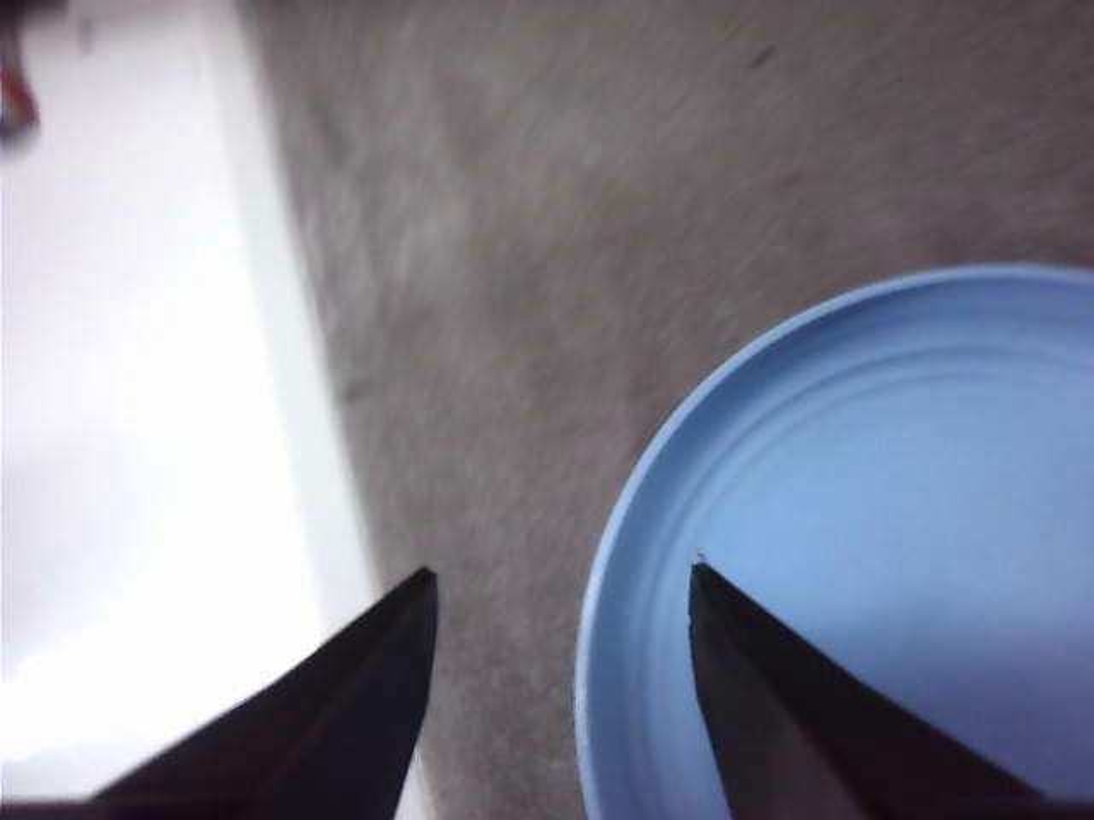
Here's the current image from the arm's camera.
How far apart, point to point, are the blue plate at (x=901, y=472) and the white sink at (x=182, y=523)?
around 19.1 cm

